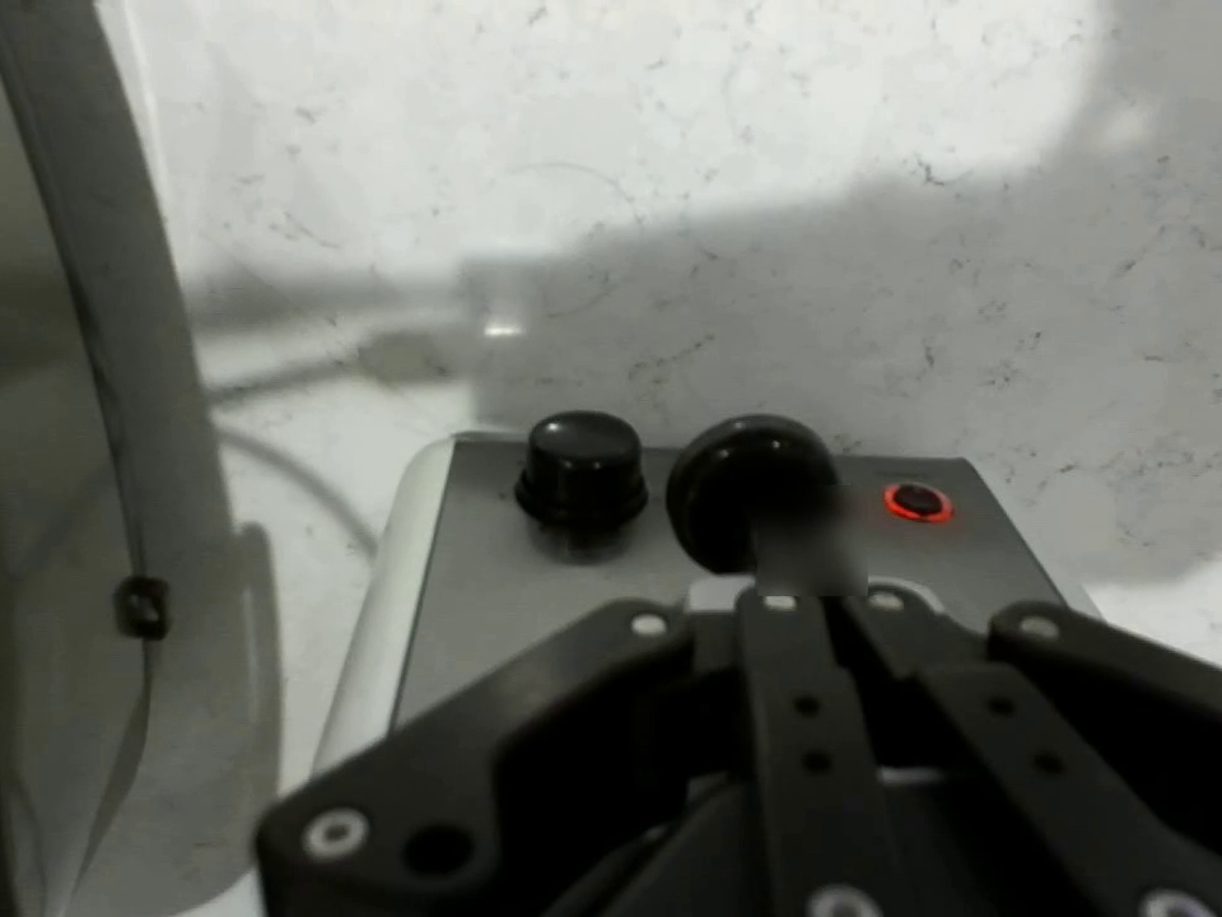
How wide does the hand have to open to take the black dial located at (583, 471)? No need to be exact. 3 centimeters
distance from camera to the black dial located at (583, 471)? No need to be exact. 20 centimeters
